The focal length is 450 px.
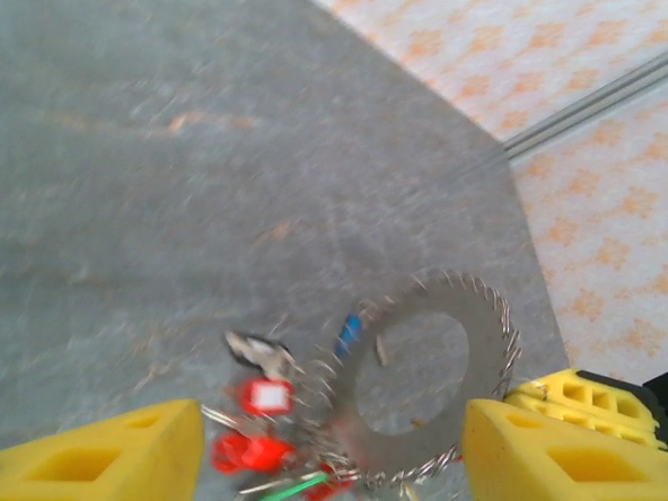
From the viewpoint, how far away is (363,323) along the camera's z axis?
392 millimetres

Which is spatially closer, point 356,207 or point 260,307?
point 260,307

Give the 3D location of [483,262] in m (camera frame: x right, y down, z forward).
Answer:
(0.205, 0.016, 0.611)

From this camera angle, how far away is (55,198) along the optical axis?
0.822ft

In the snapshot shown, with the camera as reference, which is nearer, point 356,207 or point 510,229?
point 356,207

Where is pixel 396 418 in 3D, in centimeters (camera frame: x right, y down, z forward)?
(5.4, 14.4, 38.0)

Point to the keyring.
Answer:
(428, 395)

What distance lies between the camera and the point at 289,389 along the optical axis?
1.019ft

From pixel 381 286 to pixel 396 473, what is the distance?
213mm

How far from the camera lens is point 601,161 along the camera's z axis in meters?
0.790

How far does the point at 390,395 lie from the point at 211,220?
0.698 ft

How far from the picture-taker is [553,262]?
80.7cm

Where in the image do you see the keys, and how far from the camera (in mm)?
(266,395), 287 mm

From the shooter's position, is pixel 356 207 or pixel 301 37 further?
pixel 301 37

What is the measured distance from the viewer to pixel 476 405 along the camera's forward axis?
8.7cm

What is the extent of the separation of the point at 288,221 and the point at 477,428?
11.92 inches

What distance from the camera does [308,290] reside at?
0.362 meters

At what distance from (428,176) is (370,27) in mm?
225

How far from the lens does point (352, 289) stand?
400 mm
